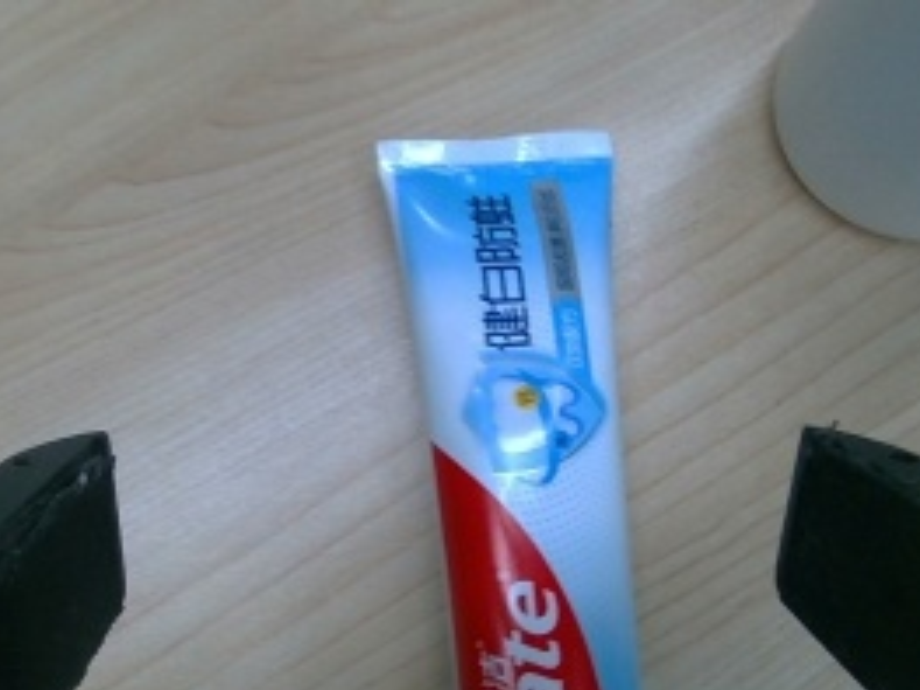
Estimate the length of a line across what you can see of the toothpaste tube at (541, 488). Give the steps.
Actual size ~ 4.1 cm
Opposite edges: (437, 494), (622, 484)
Size in pixels = sqrt((622 - 437)**2 + (494 - 484)**2) = 185 px
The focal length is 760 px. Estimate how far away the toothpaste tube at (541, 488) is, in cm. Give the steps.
Distance = focal length * actual size / size in pixels = 760 * 4.1 / 185 = 16.8 cm
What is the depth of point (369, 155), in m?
0.202
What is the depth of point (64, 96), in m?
0.212
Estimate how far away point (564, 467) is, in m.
0.163
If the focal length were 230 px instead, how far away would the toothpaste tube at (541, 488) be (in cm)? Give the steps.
Distance = focal length * actual size / size in pixels = 230 * 4.1 / 185 = 5.1 cm
